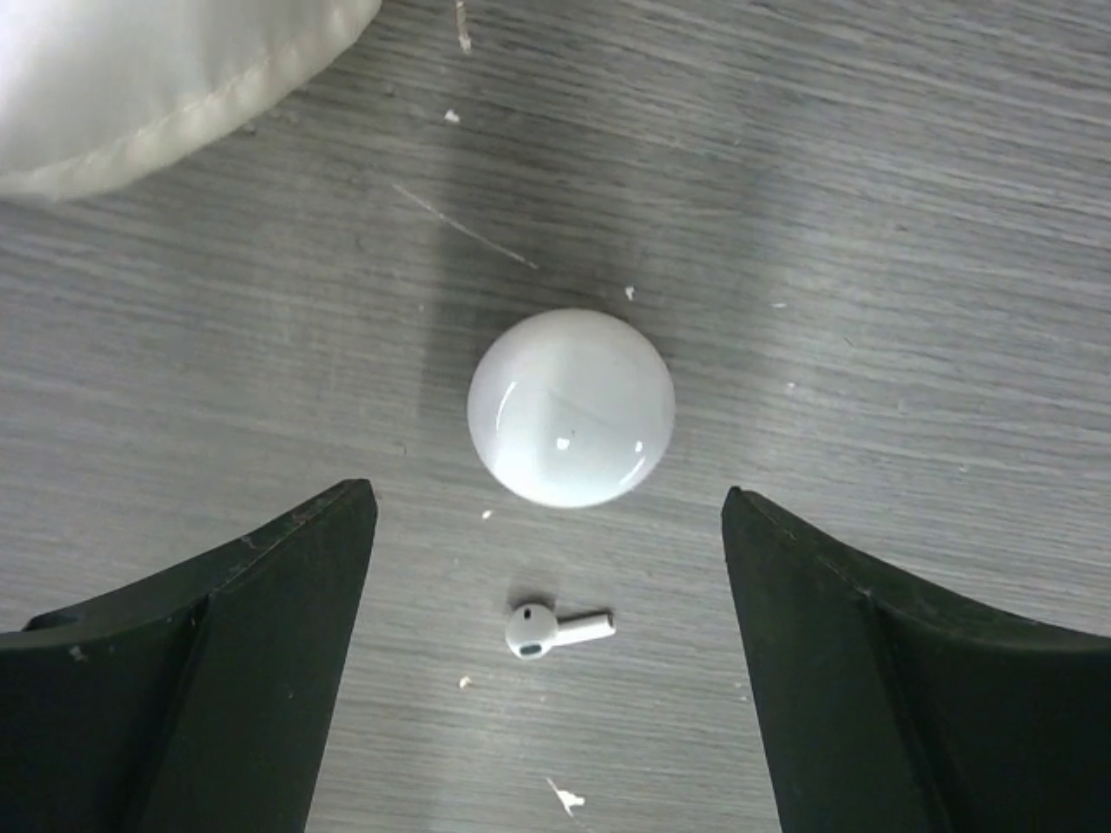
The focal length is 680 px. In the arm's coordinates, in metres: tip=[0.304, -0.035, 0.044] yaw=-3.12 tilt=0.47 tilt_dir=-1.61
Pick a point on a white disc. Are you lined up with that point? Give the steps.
White disc: pixel (573, 391)
Where the gripper would land: (544, 469)
Offset right in the picture ≈ 0.006 m
Offset up in the picture ≈ 0.020 m
Picture right, in the arm's axes = (cos(yaw), sin(yaw)) = (cos(-3.12), sin(-3.12)) = (-1.000, -0.022)
Picture up, in the arm's axes = (-sin(yaw), cos(yaw)) = (0.022, -1.000)
Move = offset right * picture right + offset up * picture up = 0.006 * (-1.000, -0.022) + 0.020 * (0.022, -1.000) = (-0.006, -0.020) m
New position = tip + move = (0.304, -0.035) + (-0.006, -0.020) = (0.298, -0.055) m
Length of the move = sqrt((-0.006)^2 + (-0.020)^2) = 0.021 m
Lined up (within 0.02 m)? 0.021 >= 0.02, so no
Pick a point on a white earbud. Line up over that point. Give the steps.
White earbud: pixel (533, 632)
Where the gripper would land: (544, 469)
Offset right in the picture ≈ -0.003 m
Offset up in the picture ≈ -0.058 m
Picture right, in the arm's axes = (cos(yaw), sin(yaw)) = (cos(-3.12), sin(-3.12)) = (-1.000, -0.022)
Picture up, in the arm's axes = (-sin(yaw), cos(yaw)) = (0.022, -1.000)
Move = offset right * picture right + offset up * picture up = -0.003 * (-1.000, -0.022) + (-0.058) * (0.022, -1.000) = (0.002, 0.058) m
New position = tip + move = (0.304, -0.035) + (0.002, 0.058) = (0.306, 0.023) m
Length of the move = sqrt(0.002^2 + 0.058^2) = 0.058 m
Lined up to begin with (within 0.02 m)? 0.058 >= 0.02, so no
